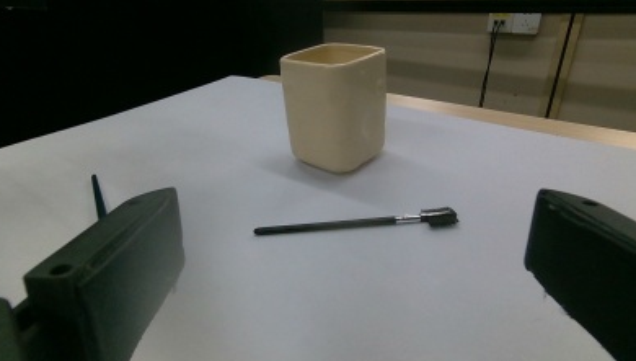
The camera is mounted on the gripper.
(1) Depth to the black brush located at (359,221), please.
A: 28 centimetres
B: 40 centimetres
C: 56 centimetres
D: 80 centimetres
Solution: A: 28 centimetres
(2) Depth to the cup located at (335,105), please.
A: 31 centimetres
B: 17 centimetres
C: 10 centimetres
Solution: A: 31 centimetres
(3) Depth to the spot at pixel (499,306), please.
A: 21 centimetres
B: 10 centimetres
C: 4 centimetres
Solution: A: 21 centimetres
